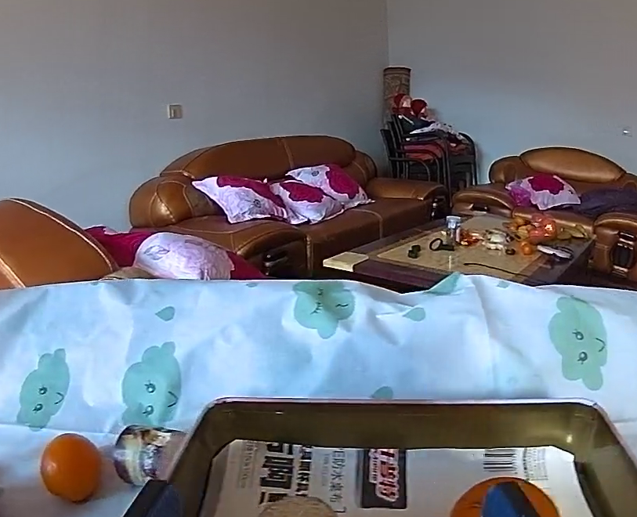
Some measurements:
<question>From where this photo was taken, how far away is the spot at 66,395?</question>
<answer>30 centimeters</answer>
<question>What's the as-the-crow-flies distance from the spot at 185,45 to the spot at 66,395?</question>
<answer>298 centimeters</answer>
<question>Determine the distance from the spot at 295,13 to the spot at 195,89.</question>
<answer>121 centimeters</answer>
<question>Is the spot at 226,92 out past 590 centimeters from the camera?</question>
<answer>No</answer>
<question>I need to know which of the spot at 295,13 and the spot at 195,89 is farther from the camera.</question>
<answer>The spot at 295,13</answer>
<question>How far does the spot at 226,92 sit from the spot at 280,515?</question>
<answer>326 centimeters</answer>
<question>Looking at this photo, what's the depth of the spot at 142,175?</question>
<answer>270 centimeters</answer>
